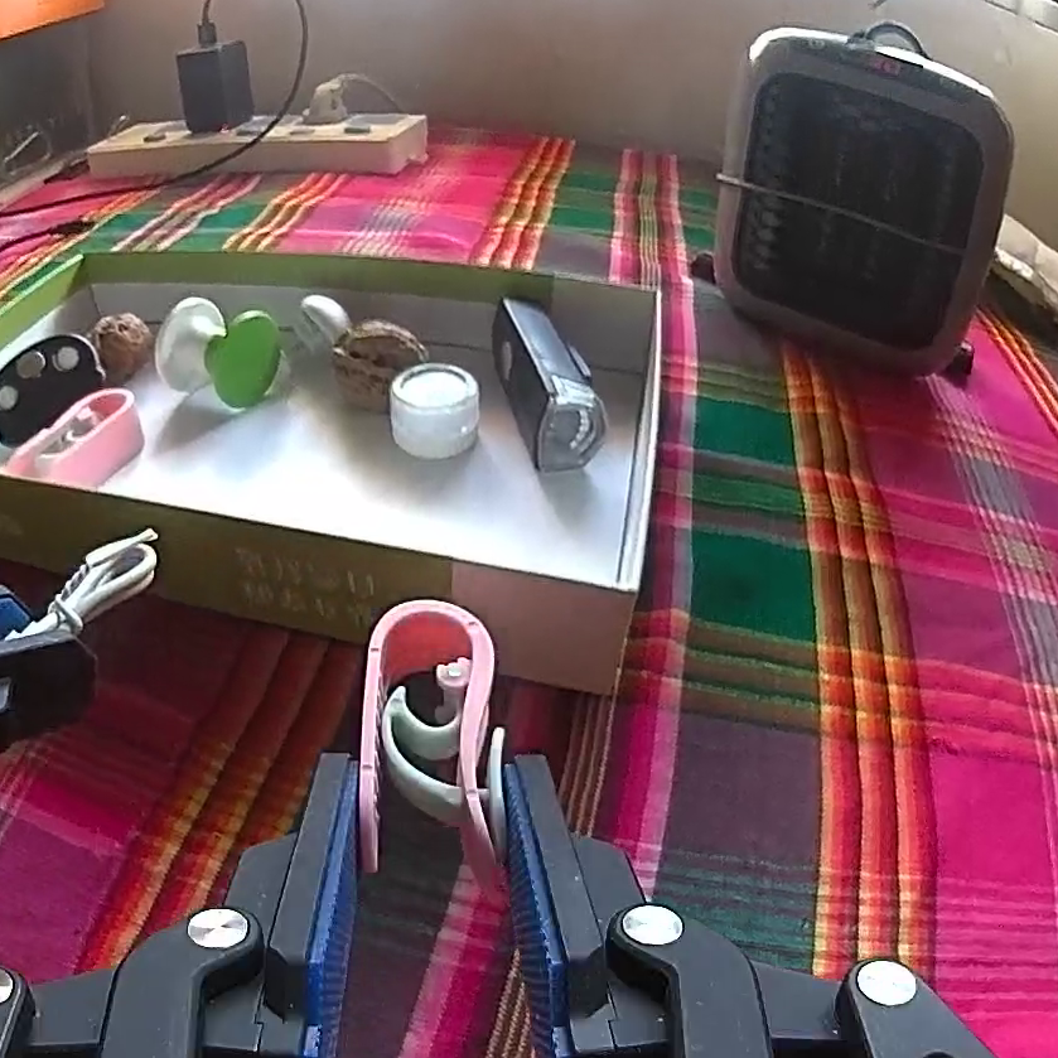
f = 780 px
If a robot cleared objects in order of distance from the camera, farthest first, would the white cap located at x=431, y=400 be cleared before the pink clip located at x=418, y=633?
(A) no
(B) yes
B
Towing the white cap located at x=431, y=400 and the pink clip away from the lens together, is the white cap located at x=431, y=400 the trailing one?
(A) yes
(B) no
B
